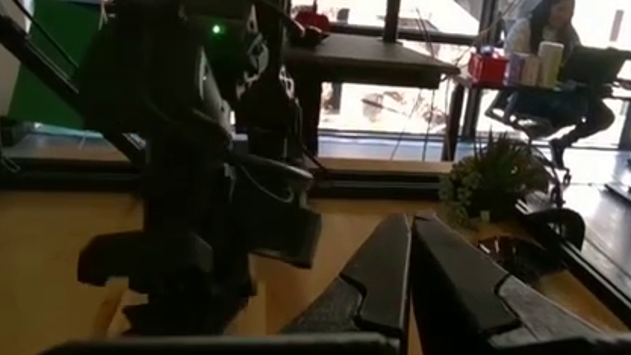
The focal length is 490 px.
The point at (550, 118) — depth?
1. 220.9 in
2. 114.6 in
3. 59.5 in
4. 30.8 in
2. 114.6 in
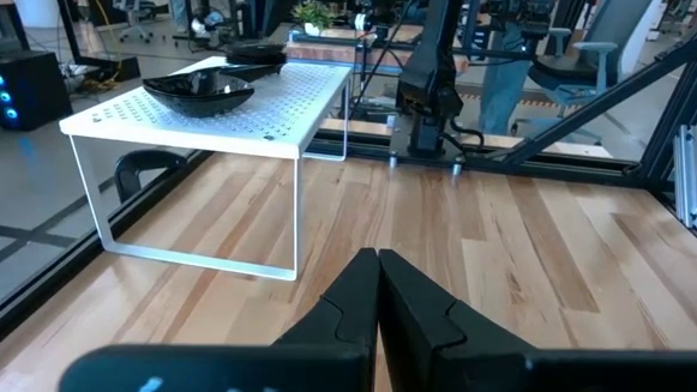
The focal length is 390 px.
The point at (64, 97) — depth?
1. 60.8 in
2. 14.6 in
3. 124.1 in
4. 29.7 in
3. 124.1 in
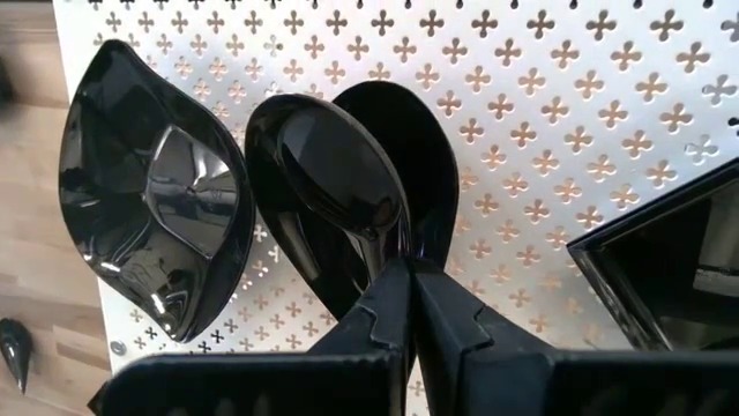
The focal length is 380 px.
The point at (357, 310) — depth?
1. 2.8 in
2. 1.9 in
1. 2.8 in
